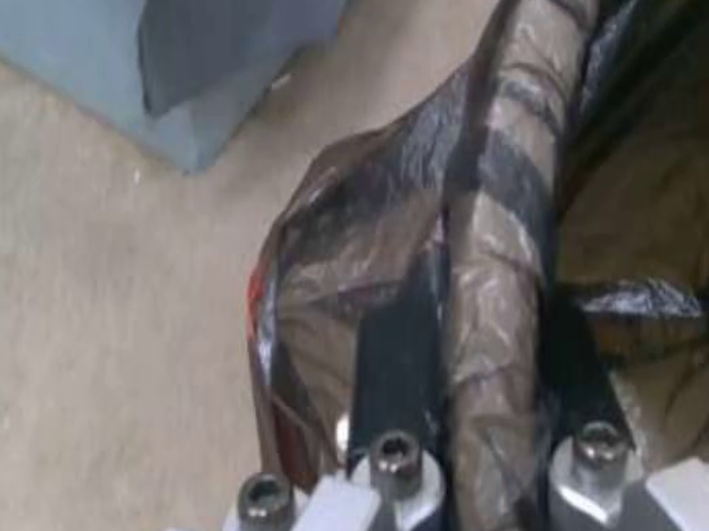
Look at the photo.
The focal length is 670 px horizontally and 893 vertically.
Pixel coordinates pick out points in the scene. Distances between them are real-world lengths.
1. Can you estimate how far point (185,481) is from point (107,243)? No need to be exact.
It comes to 17cm.
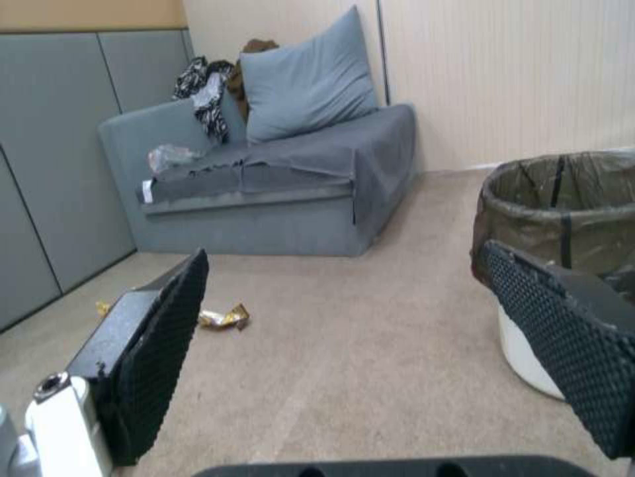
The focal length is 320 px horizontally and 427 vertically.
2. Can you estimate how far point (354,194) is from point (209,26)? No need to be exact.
It comes to 159cm.
